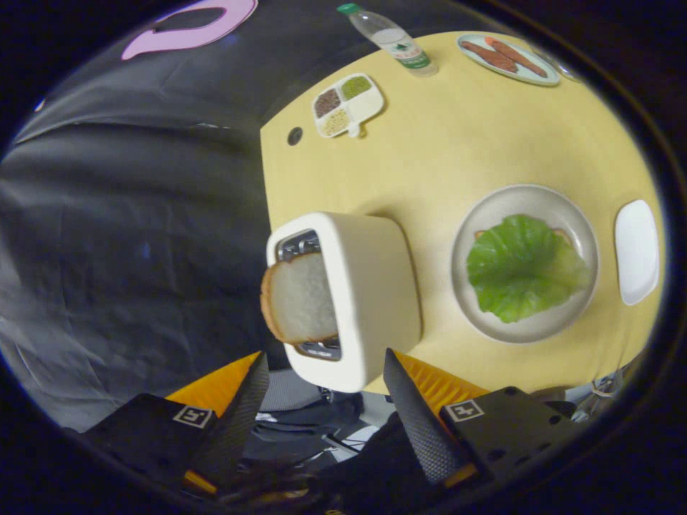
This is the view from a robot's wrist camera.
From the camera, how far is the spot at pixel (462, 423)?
~55 millimeters
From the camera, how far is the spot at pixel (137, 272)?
~469 millimeters
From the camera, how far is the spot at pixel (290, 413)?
~616 millimeters
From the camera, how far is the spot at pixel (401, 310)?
~287 millimeters
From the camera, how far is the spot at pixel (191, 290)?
~587 millimeters
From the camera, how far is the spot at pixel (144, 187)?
~476 millimeters
